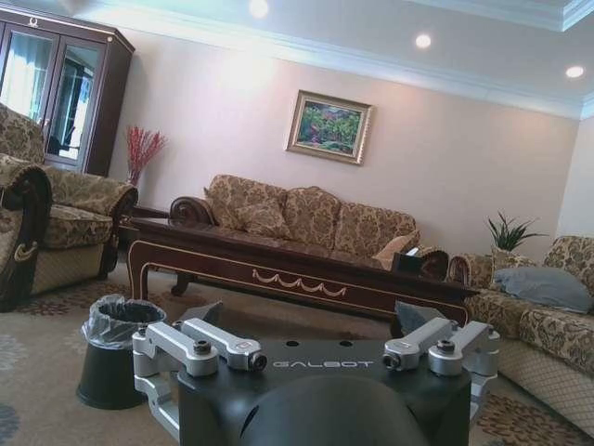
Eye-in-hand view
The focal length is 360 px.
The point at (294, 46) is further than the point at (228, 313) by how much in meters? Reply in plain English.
Relative to the point at (228, 313), the point at (294, 46) is further back by 1.53 metres.
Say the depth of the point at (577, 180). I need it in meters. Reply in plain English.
The camera sees the point at (577, 180) at a depth of 3.63 metres.
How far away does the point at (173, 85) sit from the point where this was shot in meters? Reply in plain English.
The distance between the lens and the point at (173, 85) is 3.79 metres.
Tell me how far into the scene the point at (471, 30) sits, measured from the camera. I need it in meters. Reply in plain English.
The distance from the camera to the point at (471, 30) is 3.01 metres.
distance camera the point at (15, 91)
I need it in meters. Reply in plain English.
The distance from the camera to the point at (15, 91) is 3.46 metres.
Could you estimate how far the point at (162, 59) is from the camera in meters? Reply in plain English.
In camera coordinates, the point at (162, 59) has a depth of 3.79 metres.
